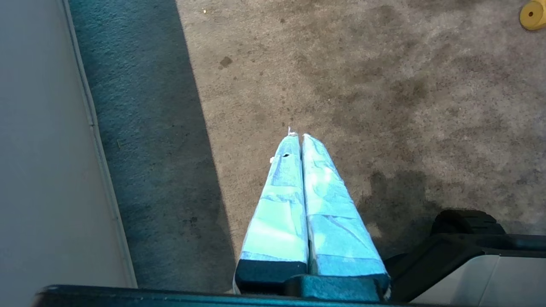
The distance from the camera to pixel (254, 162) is 56.2 cm.
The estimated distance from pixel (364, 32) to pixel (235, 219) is 45.5 cm.
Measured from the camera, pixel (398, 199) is 55.8 cm away.
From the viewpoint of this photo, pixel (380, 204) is 56.0 cm away.
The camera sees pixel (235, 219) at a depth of 56.7 cm.
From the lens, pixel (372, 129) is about 55.3 cm away.
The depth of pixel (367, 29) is 54.4 cm.
